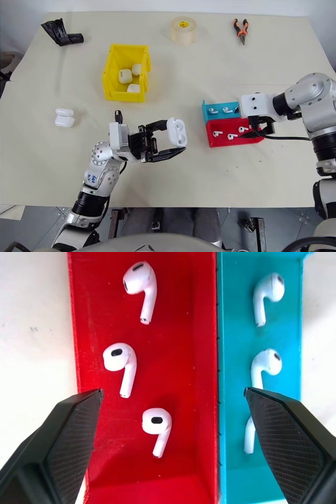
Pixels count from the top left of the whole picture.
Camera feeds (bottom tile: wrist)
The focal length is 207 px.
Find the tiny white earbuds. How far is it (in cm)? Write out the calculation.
Pixel: (122, 359)
Edges: (111, 345), (133, 384)
Size in pixels = sqrt((133 - 111)^2 + (384 - 345)^2) = 45 px
Real size: about 3.2 cm
Distance from the camera = focal length * real size / size in pixels = 207 * 3.2 / 45 = 14.7 cm
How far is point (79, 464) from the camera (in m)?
0.075
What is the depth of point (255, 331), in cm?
16.7
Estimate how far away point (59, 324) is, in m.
0.148
